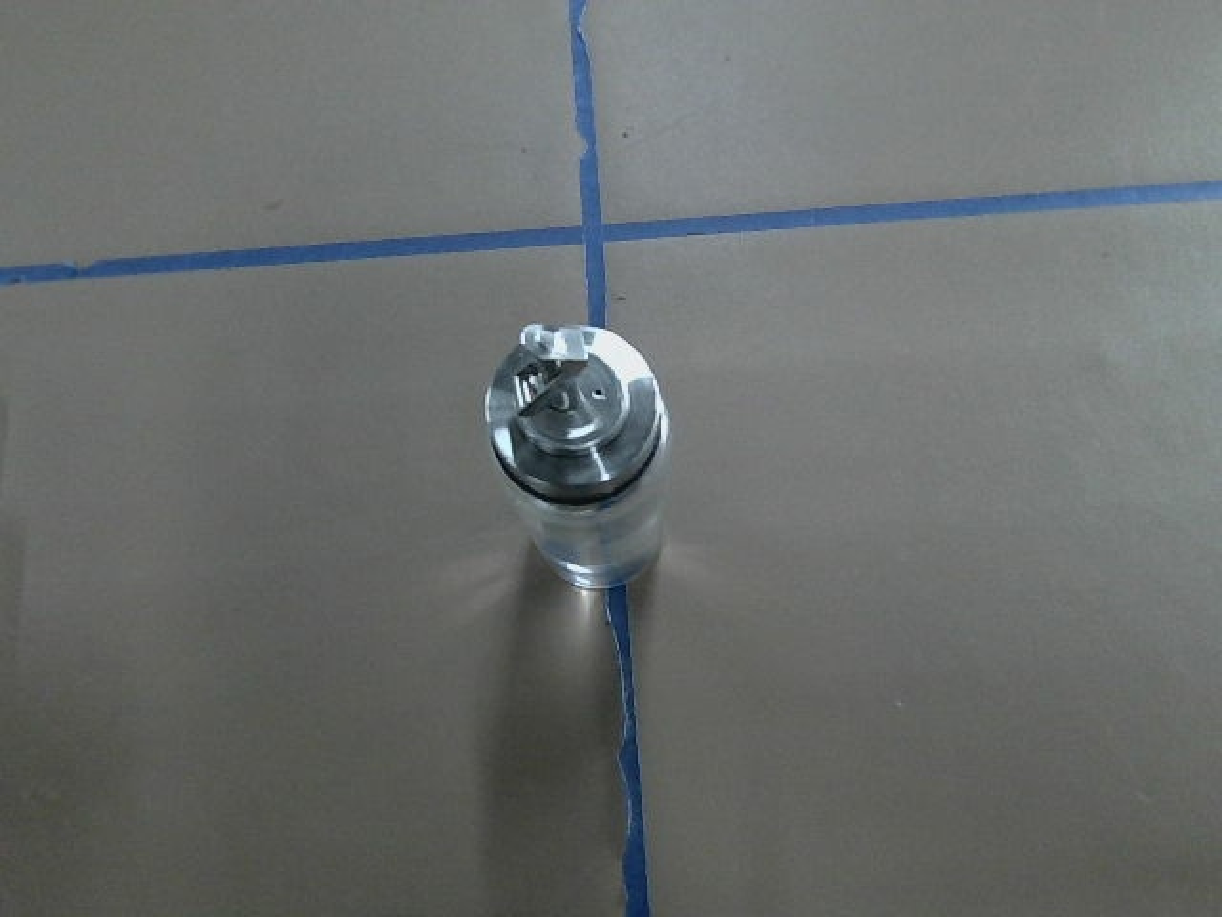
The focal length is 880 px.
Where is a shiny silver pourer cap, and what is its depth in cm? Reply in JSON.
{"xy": [569, 405], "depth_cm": 24.9}
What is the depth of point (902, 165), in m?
0.469
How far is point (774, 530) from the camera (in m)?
0.416
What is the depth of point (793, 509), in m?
0.419
